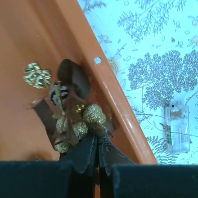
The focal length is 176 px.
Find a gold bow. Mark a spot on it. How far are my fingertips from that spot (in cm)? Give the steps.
Where the fingertips would meet: pixel (97, 132), depth ≈ 14.9 cm
Gold bow: pixel (37, 75), depth ≈ 23.7 cm
Forward = object depth − fingertip depth = 23.7 − 14.9 = 8.8 cm
Right of the fingertips ≈ -8.3 cm
Down from the fingertips ≈ -6.5 cm
Total distance = √(forward² + right² + down²) = √(8.8² + (-8.3)² + (-6.5)²) = 13.7 cm
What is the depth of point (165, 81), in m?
0.27
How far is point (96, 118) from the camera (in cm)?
12.2
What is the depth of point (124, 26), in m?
0.25
